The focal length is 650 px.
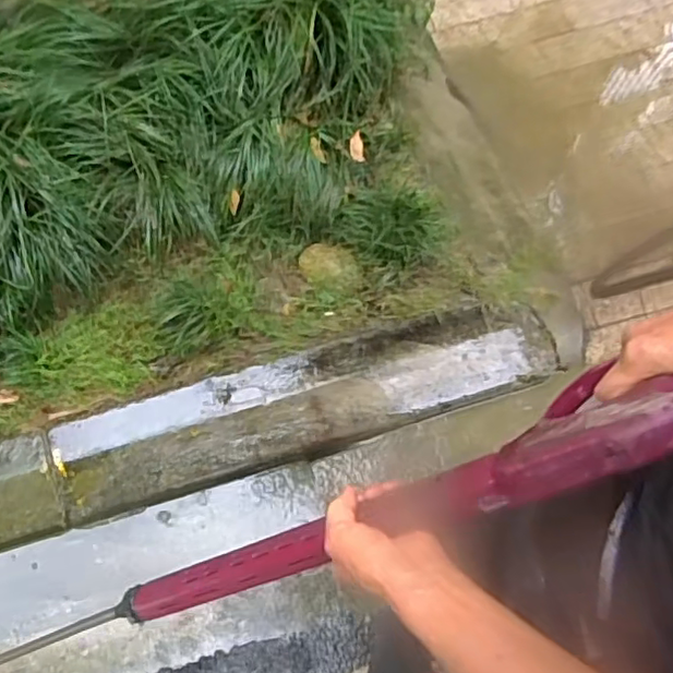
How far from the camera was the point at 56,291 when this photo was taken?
1.21 metres

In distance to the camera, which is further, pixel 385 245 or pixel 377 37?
pixel 377 37

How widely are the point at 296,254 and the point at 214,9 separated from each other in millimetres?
453

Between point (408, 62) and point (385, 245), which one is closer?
point (385, 245)

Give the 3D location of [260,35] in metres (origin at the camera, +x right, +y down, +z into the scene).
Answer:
(-0.142, -0.527, 1.199)

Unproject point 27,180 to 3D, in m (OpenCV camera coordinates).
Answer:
(-0.567, -0.286, 1.157)

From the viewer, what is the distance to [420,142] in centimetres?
140.7

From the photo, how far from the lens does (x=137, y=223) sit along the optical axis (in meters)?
1.23

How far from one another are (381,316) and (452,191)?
0.32 meters

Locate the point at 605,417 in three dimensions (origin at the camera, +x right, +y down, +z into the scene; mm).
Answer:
(173, 55, 448)

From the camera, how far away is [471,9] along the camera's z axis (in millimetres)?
1643

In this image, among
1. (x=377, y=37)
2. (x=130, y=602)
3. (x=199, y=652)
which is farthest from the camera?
(x=377, y=37)

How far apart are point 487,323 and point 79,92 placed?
2.816 ft

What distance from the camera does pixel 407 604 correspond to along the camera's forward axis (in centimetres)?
44.9

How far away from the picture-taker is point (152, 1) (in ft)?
3.96

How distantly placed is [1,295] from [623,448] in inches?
42.77

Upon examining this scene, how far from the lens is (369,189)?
51.24 inches

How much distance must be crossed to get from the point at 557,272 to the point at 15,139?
1065 millimetres

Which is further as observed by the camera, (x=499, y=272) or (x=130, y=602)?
(x=499, y=272)

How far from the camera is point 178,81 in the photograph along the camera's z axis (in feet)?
3.90

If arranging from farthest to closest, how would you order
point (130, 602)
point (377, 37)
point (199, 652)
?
point (377, 37) → point (199, 652) → point (130, 602)

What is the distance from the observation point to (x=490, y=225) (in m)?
1.38

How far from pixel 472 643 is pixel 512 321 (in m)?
0.94
